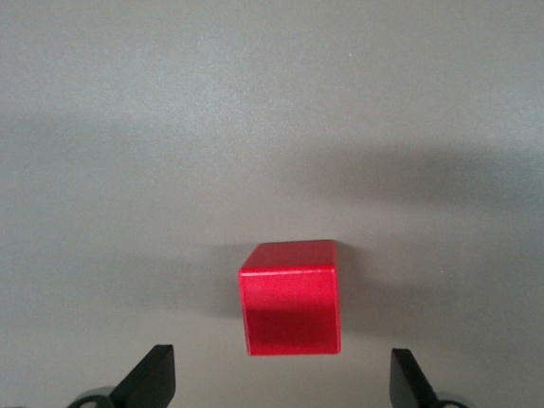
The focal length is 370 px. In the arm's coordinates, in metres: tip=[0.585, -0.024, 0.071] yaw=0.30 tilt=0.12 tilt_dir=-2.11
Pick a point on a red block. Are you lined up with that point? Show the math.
Red block: pixel (289, 291)
Going straight down, the gripper lands at: (291, 339)
Offset right in the picture ≈ 0.000 m
Offset up in the picture ≈ 0.026 m
Picture right, in the arm's axes = (cos(yaw), sin(yaw)) = (cos(0.30), sin(0.30)) = (0.955, 0.296)
Picture up, in the arm's axes = (-sin(yaw), cos(yaw)) = (-0.296, 0.955)
Move = offset right · picture right + offset up · picture up = 0.000 · (0.955, 0.296) + 0.026 · (-0.296, 0.955) = (-0.008, 0.025) m
New position = tip + move = (0.585, -0.024) + (-0.008, 0.025) = (0.577, 0.001) m
Distance to move = √((-0.008)² + 0.025²) = 0.026 m
Lined up (within 0.02 m)? 0.026 ≥ 0.02, so no
